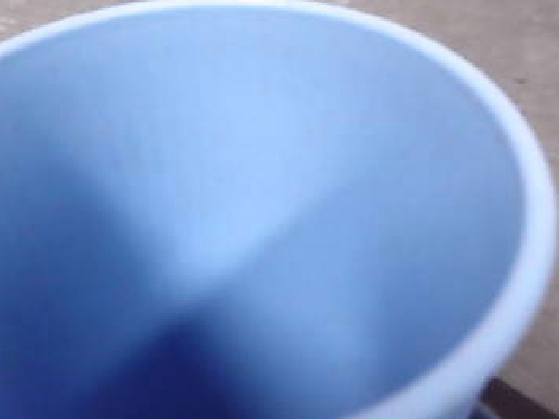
Input: Pixel [402, 5]: less than 0.2 m from camera?
Output: No.
Input: distance from pixel [402, 5] to the empty cup at [191, 243]? Reply in plain English.
Output: A straight line from pixel [402, 5] to the empty cup at [191, 243] would be 0.351 m long.
Input: Of the two, pixel [551, 276] and the empty cup at [191, 243], which is closest to the camera? Reply in plain English.
Output: Of the empty cup at [191, 243] and pixel [551, 276], the one nearer the lens is the empty cup at [191, 243].
Input: the depth at pixel [481, 161]? Reply in plain English.
Output: In camera coordinates, pixel [481, 161] has a depth of 0.087 m.
